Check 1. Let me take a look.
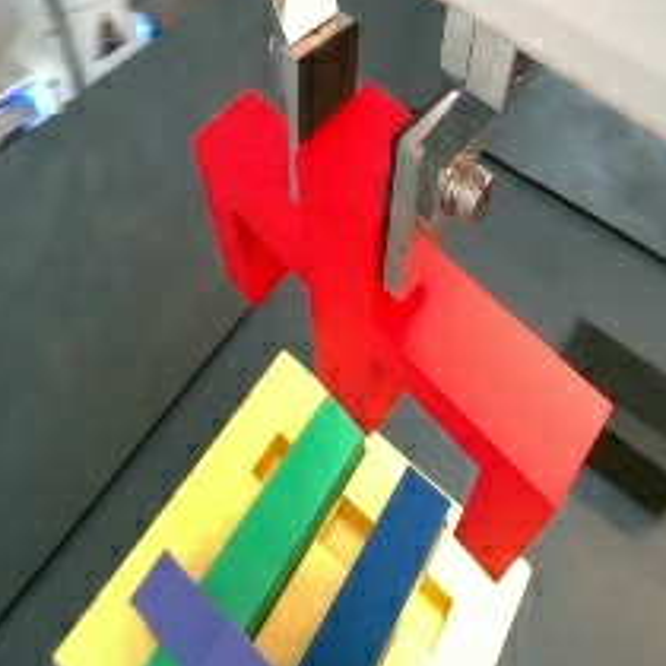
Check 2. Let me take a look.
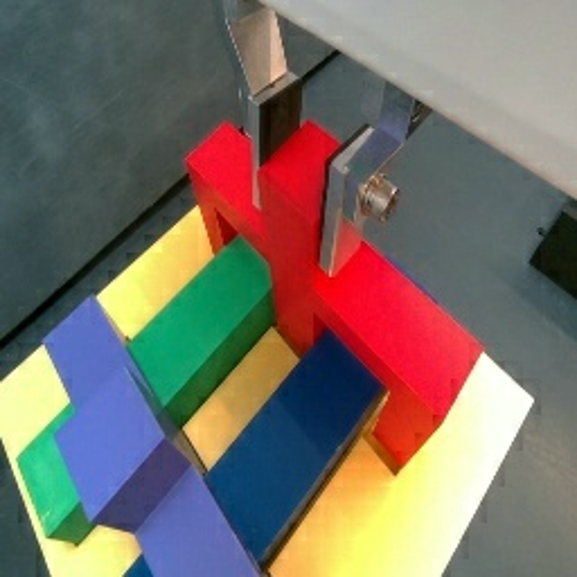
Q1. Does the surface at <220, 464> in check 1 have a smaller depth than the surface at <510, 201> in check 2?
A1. no

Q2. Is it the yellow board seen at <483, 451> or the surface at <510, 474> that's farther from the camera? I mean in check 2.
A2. the surface at <510, 474>

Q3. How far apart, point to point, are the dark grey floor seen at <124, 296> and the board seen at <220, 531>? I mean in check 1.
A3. 18.1 cm

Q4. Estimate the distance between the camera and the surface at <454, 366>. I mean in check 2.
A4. 14.0 cm

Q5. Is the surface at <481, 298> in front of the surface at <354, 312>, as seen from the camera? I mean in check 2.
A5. no

